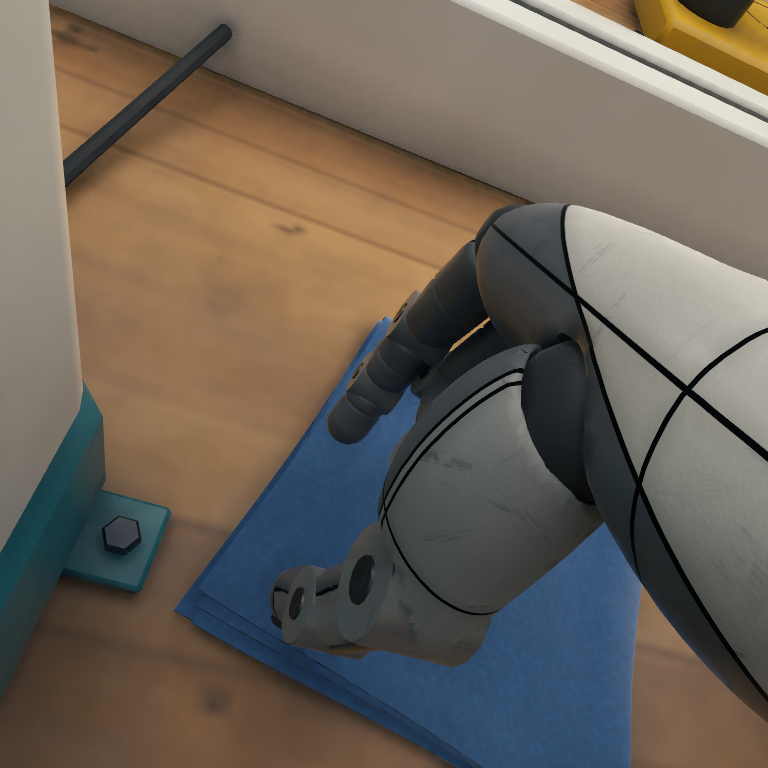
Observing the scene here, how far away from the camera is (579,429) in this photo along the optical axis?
82 mm

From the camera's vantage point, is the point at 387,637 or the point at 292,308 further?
the point at 292,308

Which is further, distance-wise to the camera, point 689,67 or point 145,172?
point 689,67

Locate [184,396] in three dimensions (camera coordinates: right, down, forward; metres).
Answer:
(-0.075, 0.005, 0.230)

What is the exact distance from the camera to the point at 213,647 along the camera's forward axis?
186 mm

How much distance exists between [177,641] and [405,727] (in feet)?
0.25

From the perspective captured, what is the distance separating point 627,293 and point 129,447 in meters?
0.18

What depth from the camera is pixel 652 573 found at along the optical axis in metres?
0.07

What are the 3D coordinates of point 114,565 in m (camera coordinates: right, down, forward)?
(-0.081, 0.055, 0.184)

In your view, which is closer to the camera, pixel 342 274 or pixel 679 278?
pixel 679 278

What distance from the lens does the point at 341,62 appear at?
33.3 cm

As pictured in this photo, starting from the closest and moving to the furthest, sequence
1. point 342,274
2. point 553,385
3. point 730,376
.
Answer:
point 730,376 → point 553,385 → point 342,274

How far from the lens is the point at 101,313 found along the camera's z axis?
238 mm

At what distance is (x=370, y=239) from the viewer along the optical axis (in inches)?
12.45

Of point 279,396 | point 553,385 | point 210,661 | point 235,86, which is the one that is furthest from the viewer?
point 235,86

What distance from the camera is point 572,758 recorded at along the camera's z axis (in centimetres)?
19.7

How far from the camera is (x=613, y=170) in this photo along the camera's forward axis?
36.0 centimetres

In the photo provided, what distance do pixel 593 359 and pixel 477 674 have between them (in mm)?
160

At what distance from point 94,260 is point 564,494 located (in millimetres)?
230

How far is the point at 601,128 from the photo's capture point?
341 millimetres

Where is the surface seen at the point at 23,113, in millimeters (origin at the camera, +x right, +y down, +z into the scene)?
(-44, -33, 74)

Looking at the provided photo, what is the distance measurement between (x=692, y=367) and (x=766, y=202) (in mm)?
368
